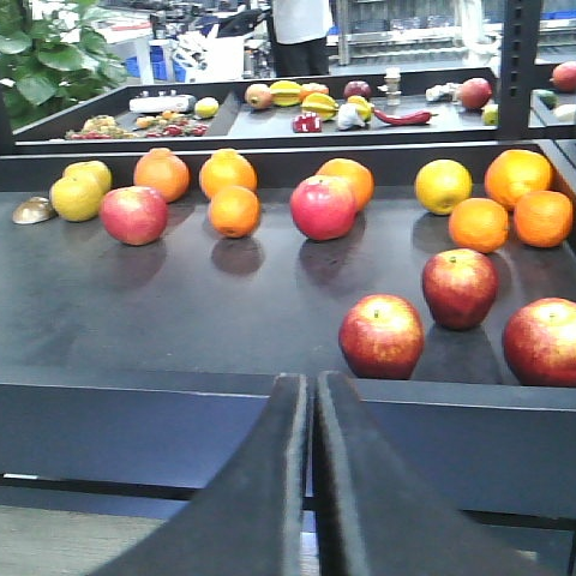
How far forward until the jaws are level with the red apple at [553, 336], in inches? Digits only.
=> 12.5
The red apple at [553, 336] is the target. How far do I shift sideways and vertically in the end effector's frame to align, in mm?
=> right: 200 / down: 147
